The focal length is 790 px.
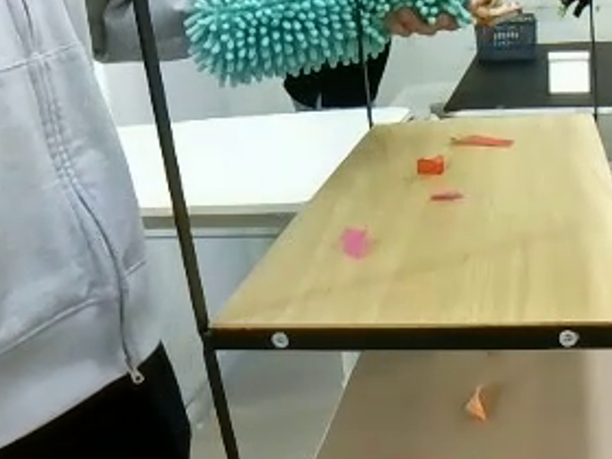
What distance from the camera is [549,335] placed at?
0.317 m

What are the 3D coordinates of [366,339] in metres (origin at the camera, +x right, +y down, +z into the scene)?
(0.026, 0.047, 0.338)

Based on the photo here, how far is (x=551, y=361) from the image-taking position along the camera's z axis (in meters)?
0.588

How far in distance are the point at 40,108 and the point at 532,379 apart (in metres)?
0.423

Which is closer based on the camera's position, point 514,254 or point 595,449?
point 514,254

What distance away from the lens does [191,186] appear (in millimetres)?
1218

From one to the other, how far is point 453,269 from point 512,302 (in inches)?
1.88

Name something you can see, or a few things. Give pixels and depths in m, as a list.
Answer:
- shelf (473, 241): 0.409 m

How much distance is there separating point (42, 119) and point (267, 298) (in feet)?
0.965

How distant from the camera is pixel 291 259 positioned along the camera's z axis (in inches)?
16.45

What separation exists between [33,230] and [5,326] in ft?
0.239

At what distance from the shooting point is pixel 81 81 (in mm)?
622

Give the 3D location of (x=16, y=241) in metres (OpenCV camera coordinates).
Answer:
(-0.208, 0.007, 0.544)

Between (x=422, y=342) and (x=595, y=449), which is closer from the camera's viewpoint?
(x=422, y=342)

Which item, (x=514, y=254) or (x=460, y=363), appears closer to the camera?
(x=514, y=254)

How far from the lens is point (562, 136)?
58.8 cm

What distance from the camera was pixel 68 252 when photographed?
582 mm

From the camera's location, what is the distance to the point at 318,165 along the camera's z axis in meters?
1.228
